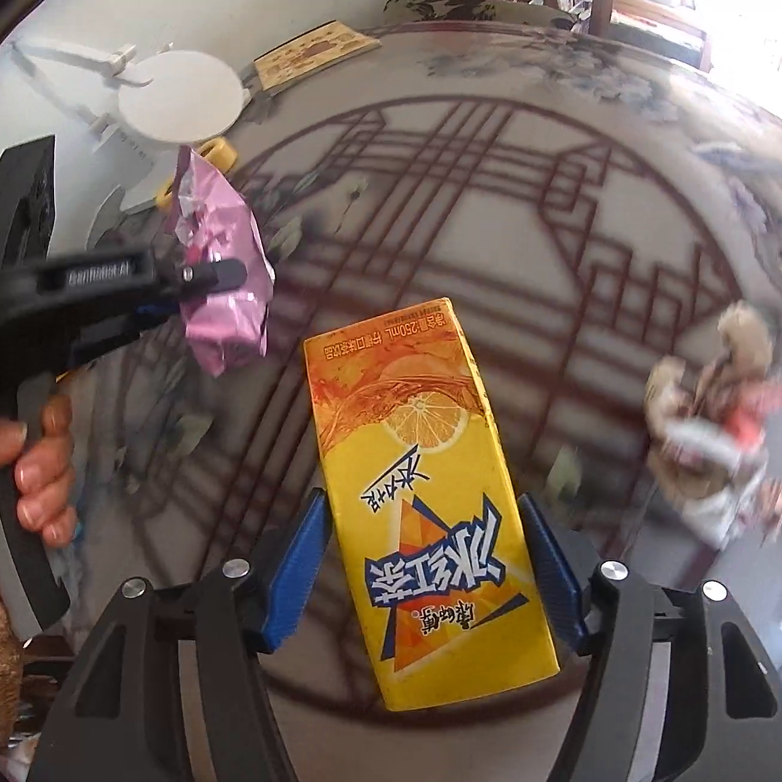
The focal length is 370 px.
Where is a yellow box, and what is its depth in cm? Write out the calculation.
Position in the image: (417, 476)
Endpoints: (335, 529), (511, 484)
Size in the image = sqrt((511 - 335)**2 + (529 - 484)**2) = 182 px
Physical size ~ 5.5 cm
Distance = focal length * physical size / size in the image = 370 * 5.5 / 182 = 11.2 cm
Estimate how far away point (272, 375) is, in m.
0.189
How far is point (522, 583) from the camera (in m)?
0.095
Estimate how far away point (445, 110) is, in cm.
21.9
